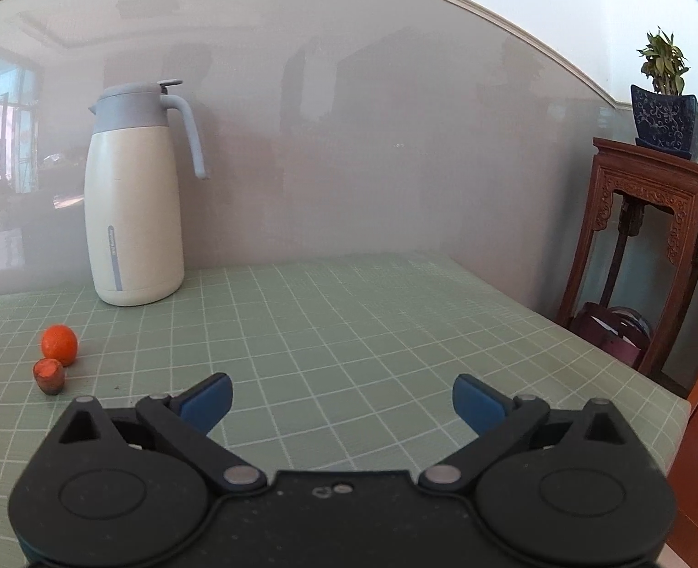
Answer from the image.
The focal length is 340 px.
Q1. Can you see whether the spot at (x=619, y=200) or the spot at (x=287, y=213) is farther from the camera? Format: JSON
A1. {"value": "spot at (x=619, y=200)"}

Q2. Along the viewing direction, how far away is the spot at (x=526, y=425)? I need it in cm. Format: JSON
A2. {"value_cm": 7.0}

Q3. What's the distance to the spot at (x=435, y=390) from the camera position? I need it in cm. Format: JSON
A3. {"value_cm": 26.4}

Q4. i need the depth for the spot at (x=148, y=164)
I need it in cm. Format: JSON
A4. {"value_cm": 31.3}

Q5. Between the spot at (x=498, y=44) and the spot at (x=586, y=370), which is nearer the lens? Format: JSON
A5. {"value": "spot at (x=586, y=370)"}

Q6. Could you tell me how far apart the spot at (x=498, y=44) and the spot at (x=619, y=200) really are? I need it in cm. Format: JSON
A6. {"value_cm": 61.9}

